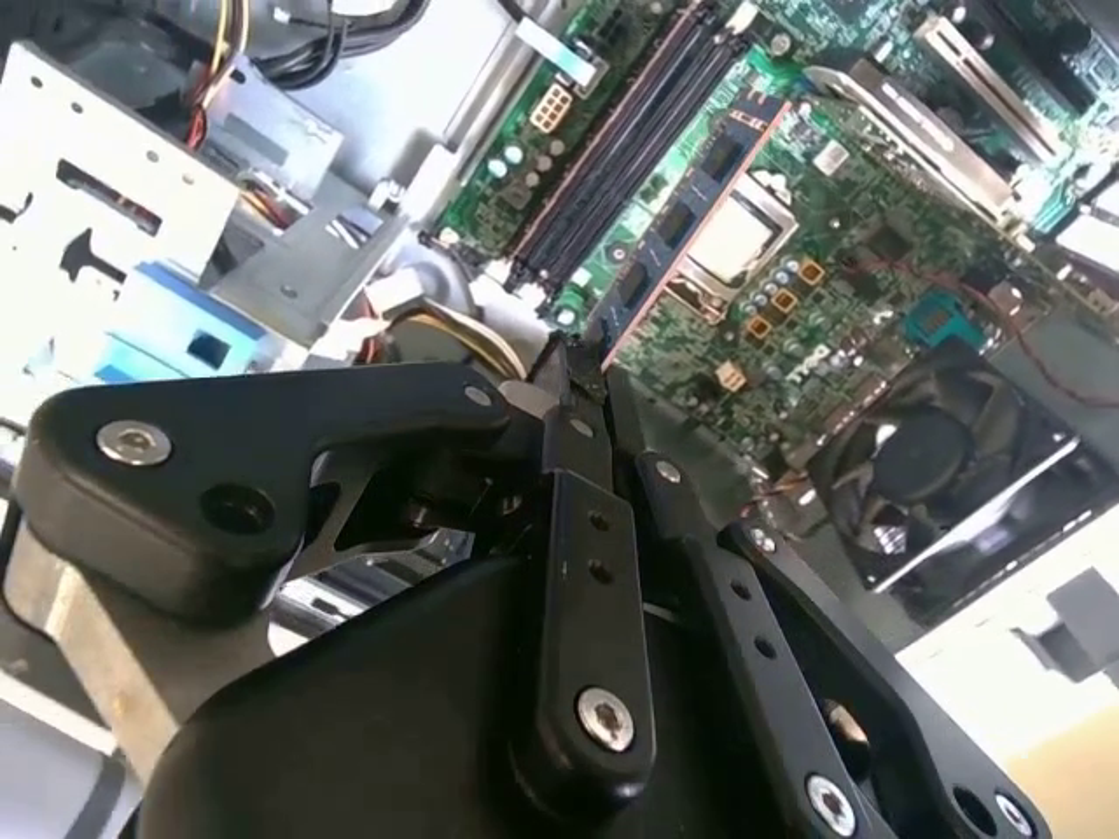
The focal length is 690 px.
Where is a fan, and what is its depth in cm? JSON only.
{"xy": [953, 455], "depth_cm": 27.7}
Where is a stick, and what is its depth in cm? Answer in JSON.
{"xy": [698, 203], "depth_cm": 16.1}
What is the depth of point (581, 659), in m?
0.068
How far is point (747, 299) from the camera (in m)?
0.358
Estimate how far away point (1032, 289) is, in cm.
31.6
